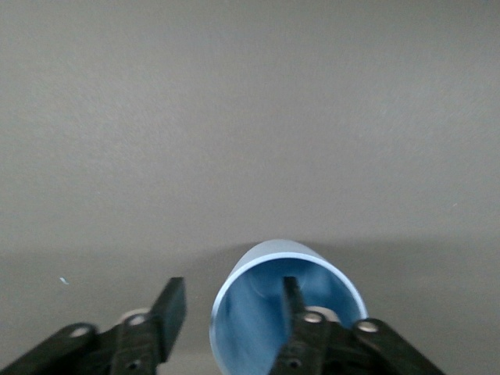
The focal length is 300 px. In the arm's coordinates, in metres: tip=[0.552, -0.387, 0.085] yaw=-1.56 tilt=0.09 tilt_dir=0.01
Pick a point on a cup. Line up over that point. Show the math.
Cup: at (250, 316)
Where the gripper would land: (237, 279)
Gap right in the image: about 0.009 m
Gap up in the image: about -0.021 m
Image right, in the arm's axes = (cos(yaw), sin(yaw)) = (cos(-1.56), sin(-1.56)) = (0.011, -1.000)
Image up, in the arm's axes = (-sin(yaw), cos(yaw)) = (1.000, 0.011)
Move = gap right * image right + gap up * image up = 0.009 * (0.011, -1.000) + (-0.021) * (1.000, 0.011) = (-0.021, -0.009) m
New position = tip + move = (0.552, -0.387) + (-0.021, -0.009) = (0.531, -0.396) m
Distance to move = sqrt((-0.021)^2 + (-0.009)^2) = 0.023 m
Lined up before the move (within 0.02 m)? 0.023 >= 0.02, so no
